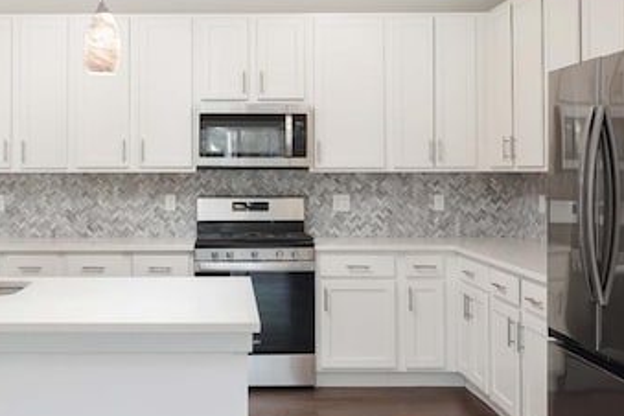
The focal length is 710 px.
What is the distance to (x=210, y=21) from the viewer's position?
4387mm

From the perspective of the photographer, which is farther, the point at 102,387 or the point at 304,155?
the point at 304,155

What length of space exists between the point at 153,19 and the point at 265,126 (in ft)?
3.23

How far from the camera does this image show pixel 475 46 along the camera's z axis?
15.1ft

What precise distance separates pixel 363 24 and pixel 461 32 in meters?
0.61

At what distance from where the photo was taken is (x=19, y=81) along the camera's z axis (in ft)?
13.9

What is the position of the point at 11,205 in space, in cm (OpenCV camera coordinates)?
(-205, -1, 461)

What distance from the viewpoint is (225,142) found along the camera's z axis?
4.40 m

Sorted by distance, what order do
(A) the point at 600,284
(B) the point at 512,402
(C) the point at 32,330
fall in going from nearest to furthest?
(C) the point at 32,330 < (A) the point at 600,284 < (B) the point at 512,402

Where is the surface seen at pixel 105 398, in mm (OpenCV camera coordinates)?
(-660, 610, 2235)

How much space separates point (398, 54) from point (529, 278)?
1.75 meters

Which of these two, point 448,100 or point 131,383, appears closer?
point 131,383

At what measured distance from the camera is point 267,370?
4.37m

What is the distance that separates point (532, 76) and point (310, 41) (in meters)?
1.34

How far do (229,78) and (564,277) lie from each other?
2367mm

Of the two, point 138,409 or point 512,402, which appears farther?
point 512,402

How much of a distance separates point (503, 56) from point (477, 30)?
36 centimetres

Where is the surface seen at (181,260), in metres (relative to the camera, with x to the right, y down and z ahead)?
(-0.80, 0.32, 4.27)

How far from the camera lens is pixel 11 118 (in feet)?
13.9

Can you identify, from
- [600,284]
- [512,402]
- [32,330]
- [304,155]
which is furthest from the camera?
[304,155]

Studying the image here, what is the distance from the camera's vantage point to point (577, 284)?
9.19 ft

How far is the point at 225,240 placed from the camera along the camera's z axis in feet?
14.5

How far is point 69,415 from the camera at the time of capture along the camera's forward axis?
222cm
